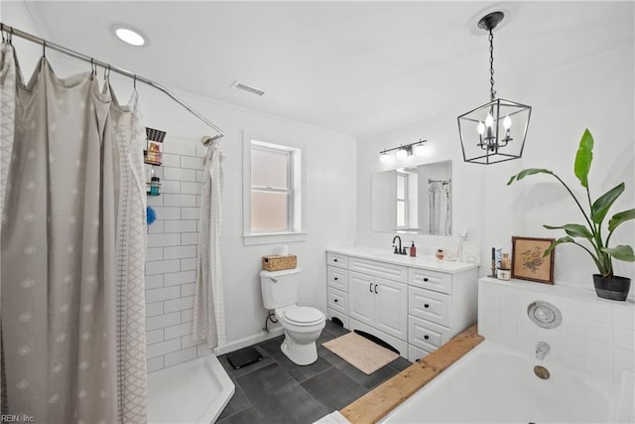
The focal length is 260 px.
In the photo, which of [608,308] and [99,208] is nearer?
[99,208]

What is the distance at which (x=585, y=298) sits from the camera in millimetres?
1711

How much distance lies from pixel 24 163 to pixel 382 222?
3155 mm

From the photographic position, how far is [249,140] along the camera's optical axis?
2.80m

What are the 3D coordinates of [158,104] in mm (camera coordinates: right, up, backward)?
(-1388, 934, -2297)

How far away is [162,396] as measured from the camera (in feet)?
6.19

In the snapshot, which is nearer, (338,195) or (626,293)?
(626,293)

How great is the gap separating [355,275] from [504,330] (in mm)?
1437

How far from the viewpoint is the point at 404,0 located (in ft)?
4.62

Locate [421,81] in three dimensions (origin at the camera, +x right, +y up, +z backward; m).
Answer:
(0.89, 1.11, -2.25)

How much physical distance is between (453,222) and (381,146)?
4.43ft

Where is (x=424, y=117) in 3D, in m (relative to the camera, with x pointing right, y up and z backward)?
(1.21, 1.07, -2.98)

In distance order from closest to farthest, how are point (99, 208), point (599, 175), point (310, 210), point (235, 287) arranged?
point (99, 208)
point (599, 175)
point (235, 287)
point (310, 210)

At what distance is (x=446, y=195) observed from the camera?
280 centimetres

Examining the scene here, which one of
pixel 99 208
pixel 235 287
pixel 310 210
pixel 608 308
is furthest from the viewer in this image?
pixel 310 210

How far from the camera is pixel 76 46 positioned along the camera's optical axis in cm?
177

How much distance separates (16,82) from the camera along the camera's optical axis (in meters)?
0.88

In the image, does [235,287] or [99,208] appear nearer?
[99,208]

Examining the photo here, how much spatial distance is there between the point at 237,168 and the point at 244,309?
1.46 meters

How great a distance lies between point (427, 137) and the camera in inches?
117

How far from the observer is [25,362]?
0.85 meters

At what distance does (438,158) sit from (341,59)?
1.57 m

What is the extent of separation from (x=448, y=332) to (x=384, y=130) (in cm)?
241
